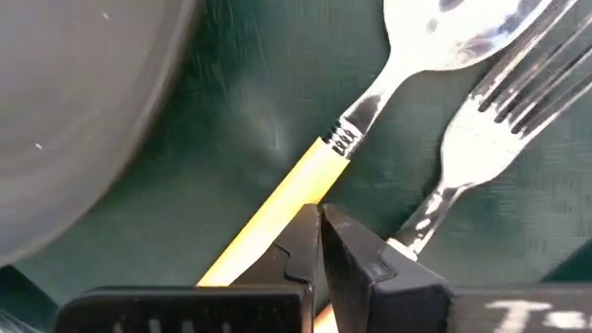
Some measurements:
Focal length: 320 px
pixel of the fork: (x=500, y=109)
farther object (the spot at (x=310, y=273) | the spoon at (x=413, y=52)): spoon at (x=413, y=52)
3D distance between the spot at (x=4, y=144) and the spot at (x=151, y=9) (centimetres): 8.9
